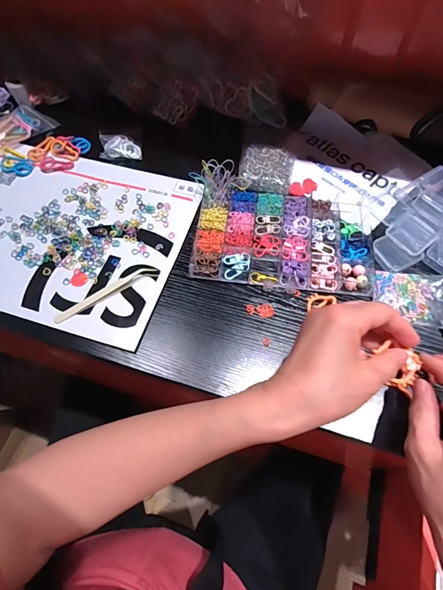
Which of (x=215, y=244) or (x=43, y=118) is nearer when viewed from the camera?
(x=215, y=244)

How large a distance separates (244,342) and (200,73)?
1.317 feet

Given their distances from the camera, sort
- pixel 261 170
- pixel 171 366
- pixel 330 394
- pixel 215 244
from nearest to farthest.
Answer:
1. pixel 330 394
2. pixel 171 366
3. pixel 215 244
4. pixel 261 170

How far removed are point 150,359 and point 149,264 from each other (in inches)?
4.49

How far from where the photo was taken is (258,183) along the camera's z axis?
1.496ft

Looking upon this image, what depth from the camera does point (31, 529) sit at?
0.784ft

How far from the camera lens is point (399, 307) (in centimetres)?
37.6

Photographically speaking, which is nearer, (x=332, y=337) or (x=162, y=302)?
(x=332, y=337)

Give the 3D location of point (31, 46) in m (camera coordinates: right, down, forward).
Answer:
(-0.273, -0.358, 0.500)

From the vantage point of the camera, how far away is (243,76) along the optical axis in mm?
499

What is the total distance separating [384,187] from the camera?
0.462m

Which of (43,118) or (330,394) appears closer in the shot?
(330,394)

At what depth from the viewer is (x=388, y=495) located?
0.432 metres

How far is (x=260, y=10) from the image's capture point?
1.536 feet

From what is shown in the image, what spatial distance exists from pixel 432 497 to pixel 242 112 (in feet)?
1.660

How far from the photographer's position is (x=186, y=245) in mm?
427

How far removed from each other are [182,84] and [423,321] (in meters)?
0.458

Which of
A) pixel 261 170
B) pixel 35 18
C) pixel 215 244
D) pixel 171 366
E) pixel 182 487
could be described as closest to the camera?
pixel 171 366

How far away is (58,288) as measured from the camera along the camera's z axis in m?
0.397

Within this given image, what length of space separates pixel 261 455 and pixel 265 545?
167 mm

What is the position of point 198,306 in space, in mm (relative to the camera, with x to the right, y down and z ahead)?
(-26, 13, 389)

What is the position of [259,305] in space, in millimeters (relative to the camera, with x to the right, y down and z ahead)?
(43, 12, 388)

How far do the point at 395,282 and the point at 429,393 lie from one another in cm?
13.0
